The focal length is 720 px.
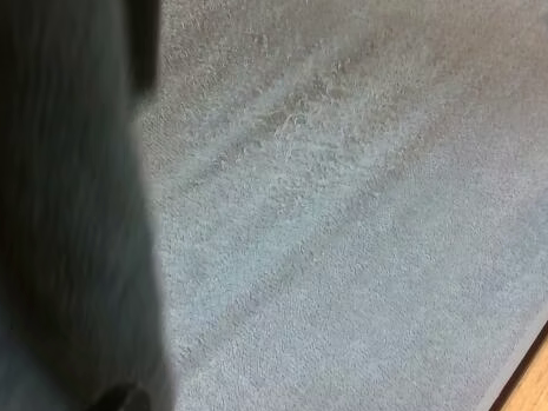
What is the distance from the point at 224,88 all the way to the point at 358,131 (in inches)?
3.23

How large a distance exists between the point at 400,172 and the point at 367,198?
0.030 m

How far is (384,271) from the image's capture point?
0.393 m

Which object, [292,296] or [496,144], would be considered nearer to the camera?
[292,296]

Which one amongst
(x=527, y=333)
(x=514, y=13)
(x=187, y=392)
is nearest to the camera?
(x=187, y=392)

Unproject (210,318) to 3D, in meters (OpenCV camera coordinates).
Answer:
(-0.032, 0.056, 0.356)

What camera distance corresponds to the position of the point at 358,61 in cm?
45.0

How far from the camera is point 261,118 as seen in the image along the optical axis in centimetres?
41.4

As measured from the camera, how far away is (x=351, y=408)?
1.166ft

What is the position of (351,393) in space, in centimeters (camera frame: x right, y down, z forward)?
(3.9, 9.6, 35.8)

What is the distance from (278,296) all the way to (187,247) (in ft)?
0.172

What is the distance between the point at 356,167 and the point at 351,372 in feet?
0.397

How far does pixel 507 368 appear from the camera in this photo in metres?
0.387

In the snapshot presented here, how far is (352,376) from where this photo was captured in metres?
0.362

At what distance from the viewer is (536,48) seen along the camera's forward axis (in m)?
0.497

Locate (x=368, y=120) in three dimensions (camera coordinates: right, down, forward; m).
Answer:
(0.057, -0.051, 0.433)

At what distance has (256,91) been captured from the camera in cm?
42.1

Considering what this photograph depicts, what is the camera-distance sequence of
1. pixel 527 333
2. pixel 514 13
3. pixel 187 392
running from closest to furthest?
pixel 187 392
pixel 527 333
pixel 514 13

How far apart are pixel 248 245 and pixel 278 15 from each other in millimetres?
154

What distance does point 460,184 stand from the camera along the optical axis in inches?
17.00

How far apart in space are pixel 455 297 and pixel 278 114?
0.145 meters

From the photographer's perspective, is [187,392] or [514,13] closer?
[187,392]

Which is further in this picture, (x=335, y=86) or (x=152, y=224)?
(x=335, y=86)
